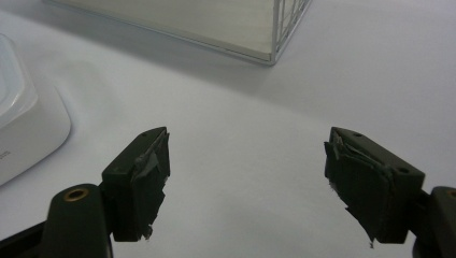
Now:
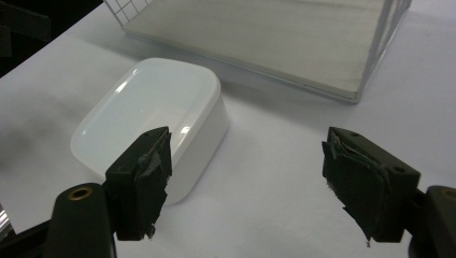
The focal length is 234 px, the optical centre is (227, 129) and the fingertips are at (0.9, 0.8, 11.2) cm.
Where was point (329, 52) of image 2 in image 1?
[249, 18]
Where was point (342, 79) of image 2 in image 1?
[259, 42]
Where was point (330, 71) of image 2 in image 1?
[249, 35]
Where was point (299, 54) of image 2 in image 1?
[221, 20]
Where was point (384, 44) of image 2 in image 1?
[296, 13]
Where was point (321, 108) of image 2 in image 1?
[241, 71]
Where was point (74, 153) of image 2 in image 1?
out of view
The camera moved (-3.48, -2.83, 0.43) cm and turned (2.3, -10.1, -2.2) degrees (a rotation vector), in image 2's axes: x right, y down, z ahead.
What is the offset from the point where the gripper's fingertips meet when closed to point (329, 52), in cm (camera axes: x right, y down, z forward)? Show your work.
Match in image 1: (249, 18)
Lens distortion: small
Without the rotation = (249, 18) rotated by (-2.3, 10.1, 2.2) degrees = (295, 27)
Parallax in x = 295 - 329 = -34 px
Pixels from centre = 295 - 227 = 68 px
Depth = (focal length · move right - pixels from centre · move ahead) / parallax = (234 · (-3.48) - 68 · 0.43) / (-34) = (-814.32 - 29.24) / (-34) = -843.56 / (-34) = 24.8 cm
Right of the camera ≈ 11.0 cm
Down from the camera ≈ -8.3 cm
Offset = (right, down, depth) - fingertips = (11.0, -8.3, 24.8) - (0.9, 0.8, 11.2) = (10.1, -9.1, 13.6) cm
Between the fingers? no
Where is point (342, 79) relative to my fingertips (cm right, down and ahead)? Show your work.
Match in image 1: (259, 42)
Lens distortion: small
Without the rotation = (259, 42) rotated by (-2.3, 10.1, 2.2) degrees = (305, 51)
Parallax in x = 305 - 342 = -37 px
Pixels from centre = 305 - 227 = 78 px
Depth = (focal length · move right - pixels from centre · move ahead) / parallax = (234 · (-3.48) - 78 · 0.43) / (-37) = (-814.32 - 33.54) / (-37) = -847.86 / (-37) = 22.9 cm
Right of the camera ≈ 11.4 cm
Down from the camera ≈ -5.0 cm
Offset = (right, down, depth) - fingertips = (11.4, -5.0, 22.9) - (0.9, 0.8, 11.2) = (10.5, -5.8, 11.7) cm
Between the fingers? no
